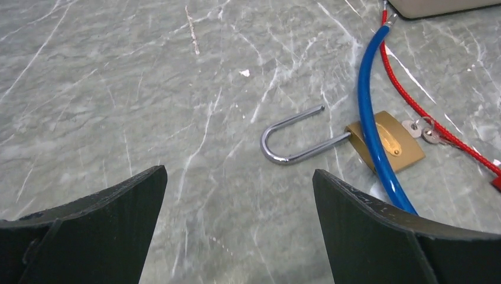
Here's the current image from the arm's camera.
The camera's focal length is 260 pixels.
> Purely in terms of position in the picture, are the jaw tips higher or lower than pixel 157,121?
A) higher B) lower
B
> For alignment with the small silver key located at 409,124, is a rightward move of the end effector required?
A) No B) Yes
B
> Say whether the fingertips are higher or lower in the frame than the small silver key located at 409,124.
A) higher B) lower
B
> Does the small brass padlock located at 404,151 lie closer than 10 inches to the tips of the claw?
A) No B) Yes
B
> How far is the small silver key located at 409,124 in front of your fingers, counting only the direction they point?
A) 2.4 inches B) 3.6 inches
B
